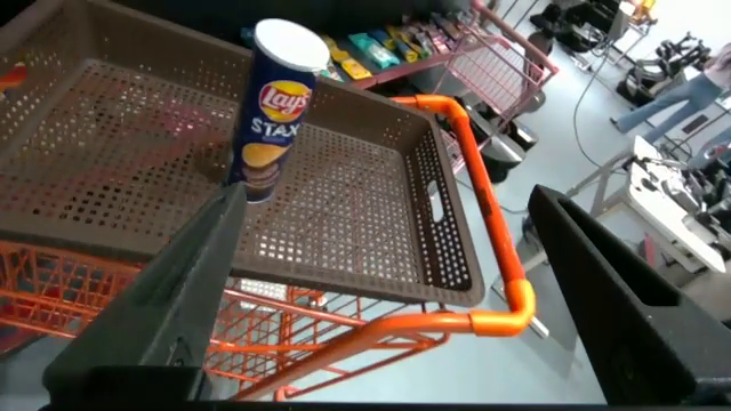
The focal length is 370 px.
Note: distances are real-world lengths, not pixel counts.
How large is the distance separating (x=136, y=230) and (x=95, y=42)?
0.943 feet

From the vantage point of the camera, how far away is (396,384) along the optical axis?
1.292 meters

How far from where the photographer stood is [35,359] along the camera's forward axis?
87.2cm

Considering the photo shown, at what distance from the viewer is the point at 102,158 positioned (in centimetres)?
42.6

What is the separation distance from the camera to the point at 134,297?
0.075 metres

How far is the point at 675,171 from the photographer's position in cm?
154.1

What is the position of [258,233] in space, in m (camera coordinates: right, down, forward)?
(-0.126, 0.036, 0.449)

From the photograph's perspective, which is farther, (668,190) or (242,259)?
(668,190)

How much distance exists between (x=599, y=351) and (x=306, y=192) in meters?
0.458

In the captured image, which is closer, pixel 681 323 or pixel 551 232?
pixel 681 323

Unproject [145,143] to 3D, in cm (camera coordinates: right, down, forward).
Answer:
(-26.9, -7.3, 46.2)

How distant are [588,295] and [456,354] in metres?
1.530

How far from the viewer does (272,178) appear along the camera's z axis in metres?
0.452

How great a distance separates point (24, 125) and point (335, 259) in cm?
37.3

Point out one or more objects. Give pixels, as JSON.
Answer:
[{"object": "orange cart", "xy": [480, 206]}]

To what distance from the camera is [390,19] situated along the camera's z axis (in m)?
1.691

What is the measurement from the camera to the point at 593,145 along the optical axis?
11.271 feet

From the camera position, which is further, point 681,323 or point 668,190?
point 668,190
